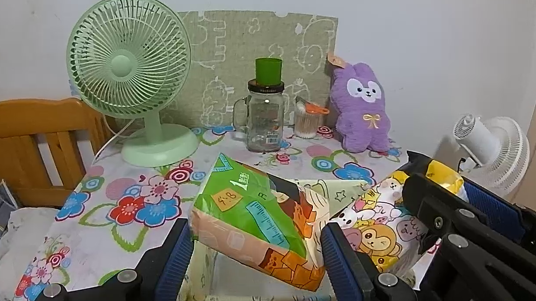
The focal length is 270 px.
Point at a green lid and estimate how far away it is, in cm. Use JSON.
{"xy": [268, 67], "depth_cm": 48.1}
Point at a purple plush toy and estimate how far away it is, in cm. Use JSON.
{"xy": [362, 124], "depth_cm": 54.3}
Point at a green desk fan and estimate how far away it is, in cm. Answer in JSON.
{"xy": [127, 52], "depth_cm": 34.6}
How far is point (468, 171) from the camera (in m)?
0.626
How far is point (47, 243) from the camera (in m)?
0.297
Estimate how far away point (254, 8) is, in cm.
53.7
